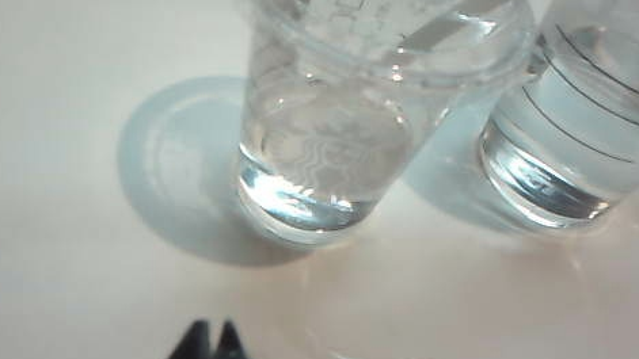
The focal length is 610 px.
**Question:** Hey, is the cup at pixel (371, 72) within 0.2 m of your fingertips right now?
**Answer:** Yes.

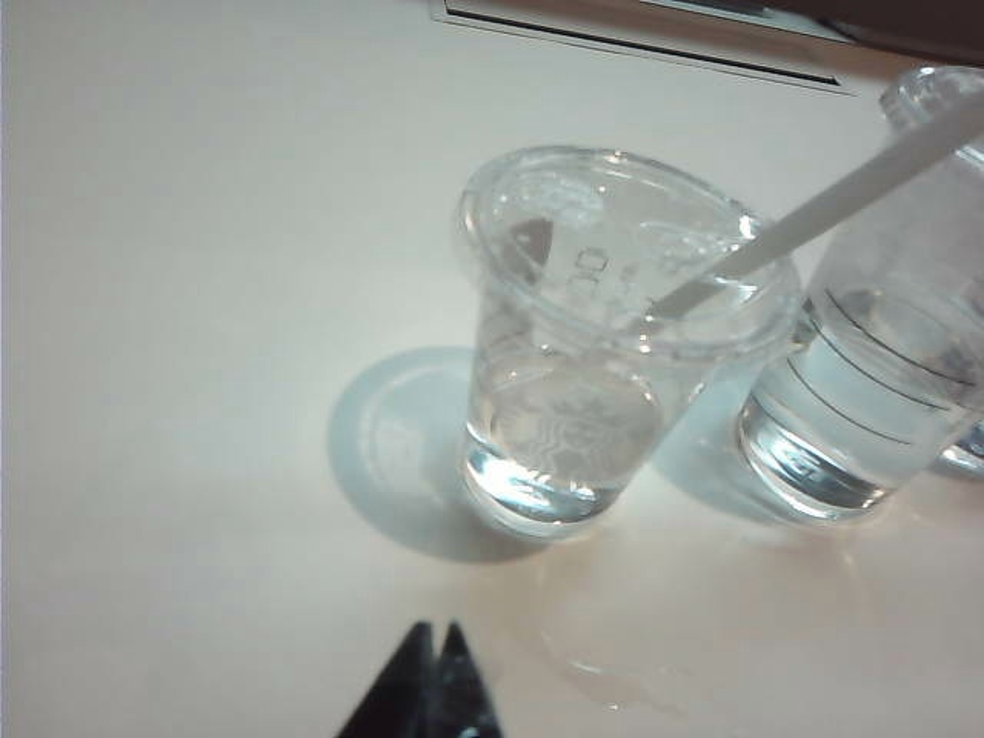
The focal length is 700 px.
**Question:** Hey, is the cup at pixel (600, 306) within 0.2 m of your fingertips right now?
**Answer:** Yes.

